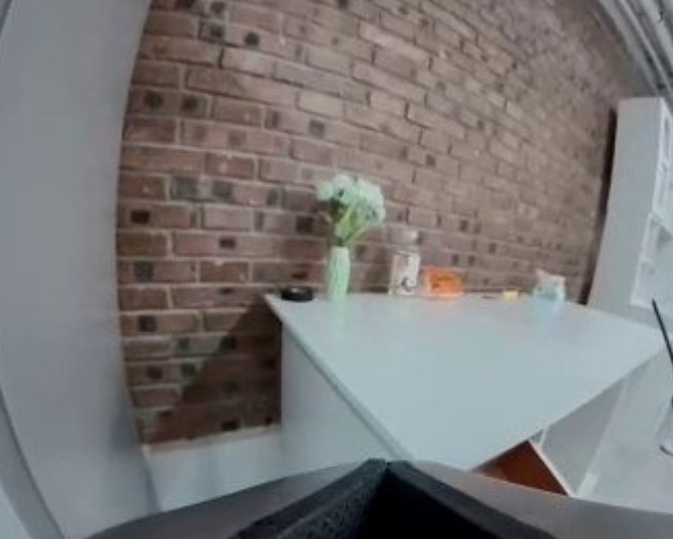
Pixel (582, 249) is at a depth of 1438 millimetres.
The distance between the lens and pixel (270, 465) is 805 millimetres.
How much farther pixel (605, 83) is than pixel (137, 127) from the camera: 724 millimetres.
Seen from the camera, pixel (593, 311) lies at a depth of 968 millimetres.
The estimated distance from pixel (593, 311) to pixel (605, 83) is 1414 millimetres.
